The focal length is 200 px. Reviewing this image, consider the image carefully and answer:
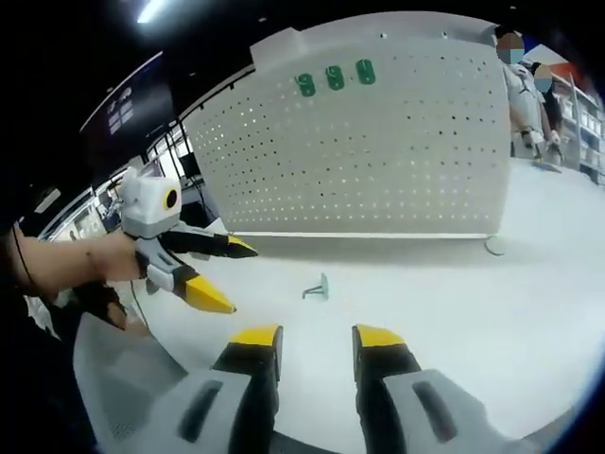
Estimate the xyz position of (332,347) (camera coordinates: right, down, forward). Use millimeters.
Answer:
(22, 148, 227)

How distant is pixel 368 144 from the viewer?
30.3cm

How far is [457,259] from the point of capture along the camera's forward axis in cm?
28.5

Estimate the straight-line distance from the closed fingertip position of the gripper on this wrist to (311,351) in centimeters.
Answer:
14.1

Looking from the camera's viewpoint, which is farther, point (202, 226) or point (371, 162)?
point (202, 226)

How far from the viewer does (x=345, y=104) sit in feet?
0.904

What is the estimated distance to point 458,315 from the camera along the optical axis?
0.203m

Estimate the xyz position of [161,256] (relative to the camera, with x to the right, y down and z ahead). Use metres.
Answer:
(-0.154, 0.025, 0.156)

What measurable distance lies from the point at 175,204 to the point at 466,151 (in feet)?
1.411

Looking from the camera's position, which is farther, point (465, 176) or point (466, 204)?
point (466, 204)

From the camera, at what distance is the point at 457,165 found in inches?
10.20

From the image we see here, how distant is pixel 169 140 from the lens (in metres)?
4.040

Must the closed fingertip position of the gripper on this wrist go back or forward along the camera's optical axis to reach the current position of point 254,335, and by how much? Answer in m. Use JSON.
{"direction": "back", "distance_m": 0.042}

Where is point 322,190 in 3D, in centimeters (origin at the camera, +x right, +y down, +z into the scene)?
(1.5, -8.2, 38.7)

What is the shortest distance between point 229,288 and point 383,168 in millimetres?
374

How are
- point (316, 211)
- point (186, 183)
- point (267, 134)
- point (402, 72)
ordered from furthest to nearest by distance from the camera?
1. point (186, 183)
2. point (316, 211)
3. point (267, 134)
4. point (402, 72)

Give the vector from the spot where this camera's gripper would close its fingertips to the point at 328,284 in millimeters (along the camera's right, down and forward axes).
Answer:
(11, 31, 199)

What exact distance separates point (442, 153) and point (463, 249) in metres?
0.179

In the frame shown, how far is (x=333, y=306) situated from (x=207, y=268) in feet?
1.155

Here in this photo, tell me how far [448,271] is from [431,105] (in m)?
0.268

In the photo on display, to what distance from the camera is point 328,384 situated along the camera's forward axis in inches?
7.18

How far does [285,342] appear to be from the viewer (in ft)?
0.808

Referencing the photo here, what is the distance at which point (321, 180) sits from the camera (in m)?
0.374

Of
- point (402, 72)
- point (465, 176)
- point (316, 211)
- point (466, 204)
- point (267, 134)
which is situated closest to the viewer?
point (402, 72)

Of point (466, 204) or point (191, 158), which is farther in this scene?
point (191, 158)

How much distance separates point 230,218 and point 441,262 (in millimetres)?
539

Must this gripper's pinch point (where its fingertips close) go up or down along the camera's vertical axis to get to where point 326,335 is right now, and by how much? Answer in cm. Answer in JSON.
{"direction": "down", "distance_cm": 8.4}
